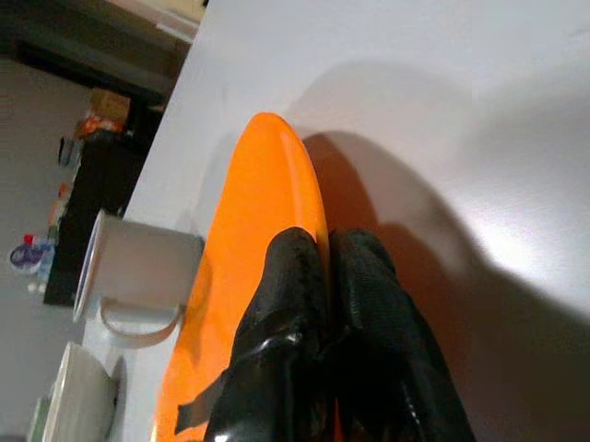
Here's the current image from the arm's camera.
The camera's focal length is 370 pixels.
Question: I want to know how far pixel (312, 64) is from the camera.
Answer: I'd say 6.8 inches.

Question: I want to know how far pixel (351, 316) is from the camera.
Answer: I'd say 2.4 inches.

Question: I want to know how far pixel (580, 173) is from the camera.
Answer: I'd say 2.7 inches.

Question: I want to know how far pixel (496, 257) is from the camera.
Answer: I'd say 3.1 inches.

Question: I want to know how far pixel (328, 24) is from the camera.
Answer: I'd say 6.7 inches.

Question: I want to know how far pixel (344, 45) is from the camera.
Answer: I'd say 6.0 inches.

